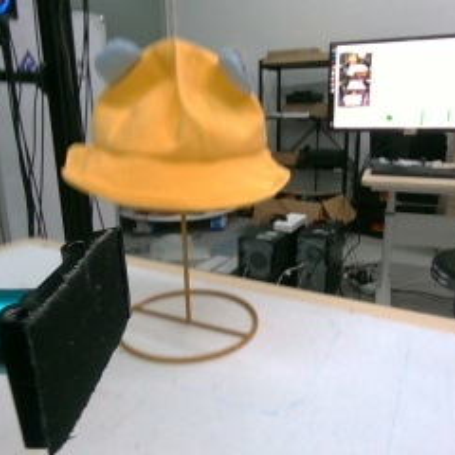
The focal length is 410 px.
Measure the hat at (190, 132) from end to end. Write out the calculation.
Physical size ≈ 17.2 cm
Endpoints: (96, 106), (269, 154)
Size in pixels = √((269 - 96)² + (154 - 106)²) = 180 px
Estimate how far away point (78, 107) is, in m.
1.46
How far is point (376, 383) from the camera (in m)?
0.36
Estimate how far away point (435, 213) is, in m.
2.56
